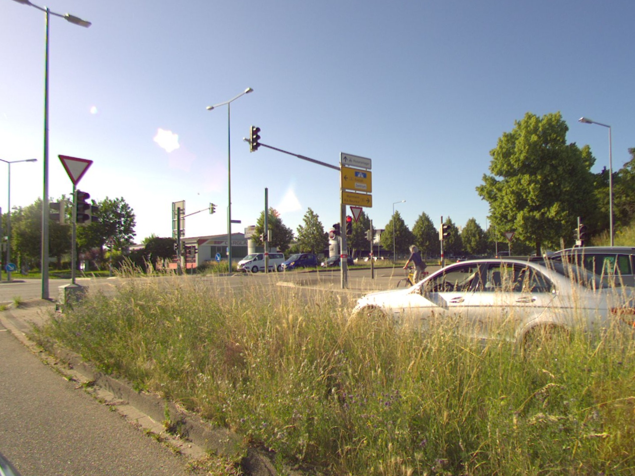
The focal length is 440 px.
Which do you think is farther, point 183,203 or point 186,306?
point 183,203

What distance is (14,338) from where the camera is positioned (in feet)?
26.7

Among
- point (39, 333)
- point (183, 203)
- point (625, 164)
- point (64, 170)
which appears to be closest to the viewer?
point (39, 333)

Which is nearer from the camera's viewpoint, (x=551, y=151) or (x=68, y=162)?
(x=68, y=162)

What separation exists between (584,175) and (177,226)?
116ft

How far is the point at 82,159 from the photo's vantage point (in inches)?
470

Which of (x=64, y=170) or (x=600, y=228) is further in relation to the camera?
(x=600, y=228)

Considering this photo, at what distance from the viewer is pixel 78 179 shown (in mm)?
11781

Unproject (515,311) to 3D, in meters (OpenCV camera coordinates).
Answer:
(2.43, 0.88, 5.25)

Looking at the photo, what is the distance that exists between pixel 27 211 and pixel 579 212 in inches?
2395

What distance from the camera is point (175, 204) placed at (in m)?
42.7

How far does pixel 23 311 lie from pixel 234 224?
19.1 meters

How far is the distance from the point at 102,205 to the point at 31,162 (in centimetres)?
3294

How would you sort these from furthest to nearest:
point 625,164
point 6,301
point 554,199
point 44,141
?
point 625,164 > point 554,199 > point 6,301 > point 44,141

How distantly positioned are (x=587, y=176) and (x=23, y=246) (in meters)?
62.0

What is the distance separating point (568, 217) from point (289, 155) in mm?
23723

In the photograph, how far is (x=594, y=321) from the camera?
4670mm

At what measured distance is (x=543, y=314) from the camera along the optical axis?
5038mm

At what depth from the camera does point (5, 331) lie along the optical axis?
9036 millimetres

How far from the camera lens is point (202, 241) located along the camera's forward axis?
6865 centimetres

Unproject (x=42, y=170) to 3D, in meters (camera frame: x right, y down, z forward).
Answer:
(-8.19, -1.97, 13.58)

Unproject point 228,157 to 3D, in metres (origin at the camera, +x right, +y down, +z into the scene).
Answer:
(-6.13, -5.43, 30.82)

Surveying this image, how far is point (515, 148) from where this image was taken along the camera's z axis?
33447mm
